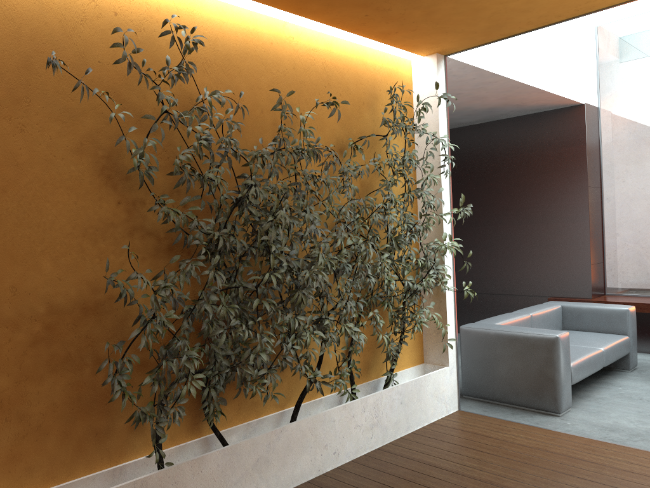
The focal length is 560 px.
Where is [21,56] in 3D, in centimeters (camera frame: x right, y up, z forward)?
(-142, 88, 264)

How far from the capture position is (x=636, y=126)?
6.92 m

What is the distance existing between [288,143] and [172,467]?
1863 mm

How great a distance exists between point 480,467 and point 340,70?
2.92 metres

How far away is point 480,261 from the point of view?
314 inches

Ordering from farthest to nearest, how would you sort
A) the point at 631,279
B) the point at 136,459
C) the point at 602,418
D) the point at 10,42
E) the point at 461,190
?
the point at 461,190 > the point at 631,279 > the point at 602,418 > the point at 136,459 > the point at 10,42

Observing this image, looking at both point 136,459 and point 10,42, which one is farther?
point 136,459

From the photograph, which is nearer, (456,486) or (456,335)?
(456,486)

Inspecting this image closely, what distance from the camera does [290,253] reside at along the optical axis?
339 cm

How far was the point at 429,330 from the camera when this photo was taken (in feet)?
15.8

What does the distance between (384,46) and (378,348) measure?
21.7 ft

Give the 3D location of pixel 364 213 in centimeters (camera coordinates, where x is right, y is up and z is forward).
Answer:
(30, 24, 434)

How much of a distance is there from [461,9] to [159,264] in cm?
255

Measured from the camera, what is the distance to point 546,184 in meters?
7.26

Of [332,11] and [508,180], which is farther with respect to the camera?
[508,180]

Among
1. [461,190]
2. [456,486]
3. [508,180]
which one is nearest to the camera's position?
[456,486]

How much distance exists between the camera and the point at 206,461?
119 inches

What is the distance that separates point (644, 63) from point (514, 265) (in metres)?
2.92

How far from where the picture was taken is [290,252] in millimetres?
3391

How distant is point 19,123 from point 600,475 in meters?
3.75

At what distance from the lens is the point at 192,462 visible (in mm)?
2954

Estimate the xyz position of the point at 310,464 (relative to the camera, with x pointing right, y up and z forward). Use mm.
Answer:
(-94, -1387, 3550)

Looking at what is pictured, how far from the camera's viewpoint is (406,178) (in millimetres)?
4309
